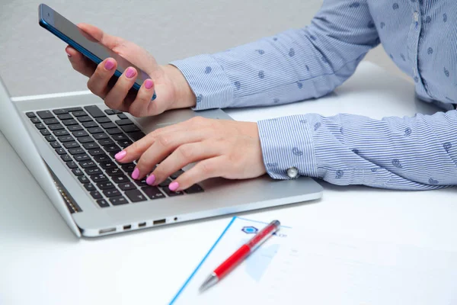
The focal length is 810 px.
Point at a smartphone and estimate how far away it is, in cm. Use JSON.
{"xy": [85, 43], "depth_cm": 94.3}
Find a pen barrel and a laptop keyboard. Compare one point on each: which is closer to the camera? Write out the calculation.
Pen barrel: at (232, 261), depth: about 74.7 cm
Laptop keyboard: at (99, 151), depth: about 91.7 cm
Comparison: 74.7 < 91.7
Closer to the camera: pen barrel
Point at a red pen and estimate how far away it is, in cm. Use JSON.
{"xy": [241, 255], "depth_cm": 75.4}
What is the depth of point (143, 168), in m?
0.855
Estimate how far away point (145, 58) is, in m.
1.079
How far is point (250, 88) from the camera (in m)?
1.100
